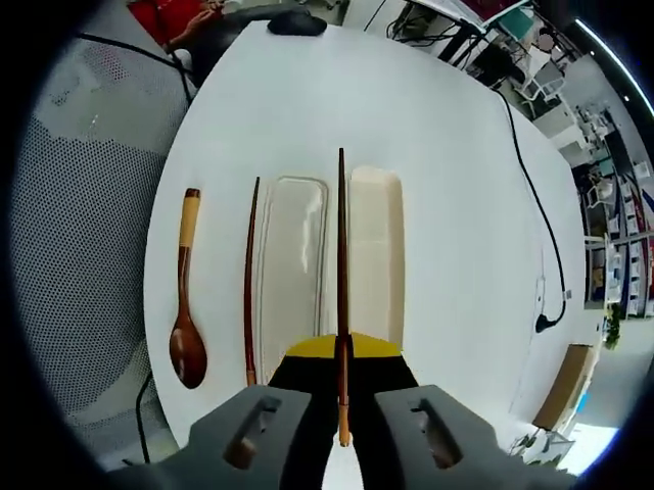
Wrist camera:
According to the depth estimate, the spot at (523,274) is 0.259 m from the camera.
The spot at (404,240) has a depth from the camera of 0.187 m.
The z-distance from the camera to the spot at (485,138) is 0.283 m.
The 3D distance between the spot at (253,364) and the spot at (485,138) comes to 0.457 m.
